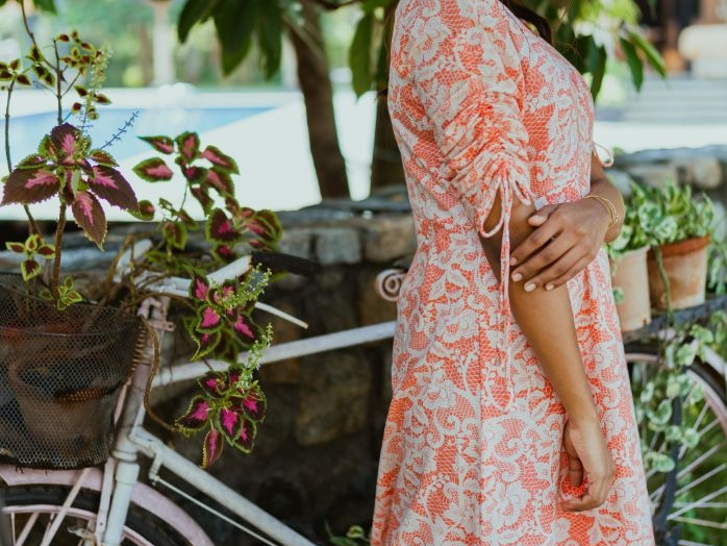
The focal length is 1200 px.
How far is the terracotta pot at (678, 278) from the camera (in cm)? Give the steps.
Edge pixels: (679, 241), (679, 310)
Real size ≈ 14.1 cm
Apparent size = 310 − 241 = 69 px
Distance from the camera = focal length × real size / apparent size = 1200 × 14.1 / 69 = 245.2 cm
